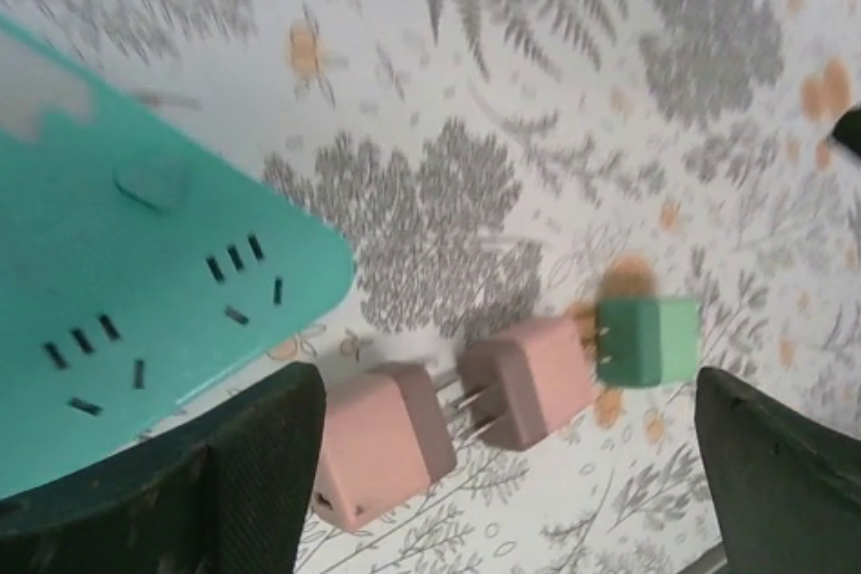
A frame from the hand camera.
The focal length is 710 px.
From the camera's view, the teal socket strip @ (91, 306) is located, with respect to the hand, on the left.
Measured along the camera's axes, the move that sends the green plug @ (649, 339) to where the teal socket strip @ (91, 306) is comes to 162 mm to the left, 18 mm up and 151 mm back.
